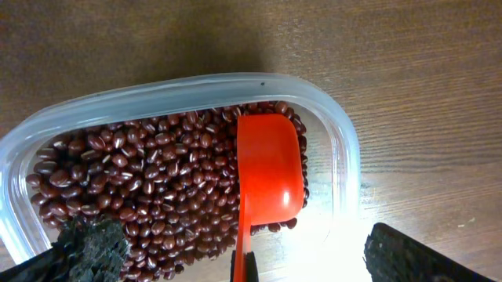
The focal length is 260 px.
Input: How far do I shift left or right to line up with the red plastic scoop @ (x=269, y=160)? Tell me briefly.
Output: 10 mm right, more or less.
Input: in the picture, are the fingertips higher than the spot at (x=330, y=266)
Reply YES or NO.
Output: YES.
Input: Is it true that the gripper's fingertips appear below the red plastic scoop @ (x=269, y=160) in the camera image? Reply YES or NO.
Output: YES.
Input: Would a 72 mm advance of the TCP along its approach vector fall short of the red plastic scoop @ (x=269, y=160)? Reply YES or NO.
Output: NO.
